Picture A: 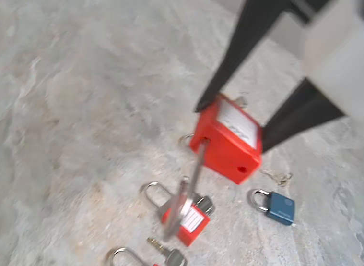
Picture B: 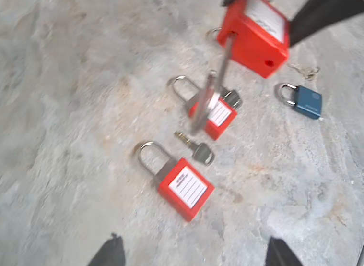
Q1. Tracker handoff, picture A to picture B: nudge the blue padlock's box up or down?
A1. up

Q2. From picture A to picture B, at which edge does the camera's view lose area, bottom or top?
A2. top

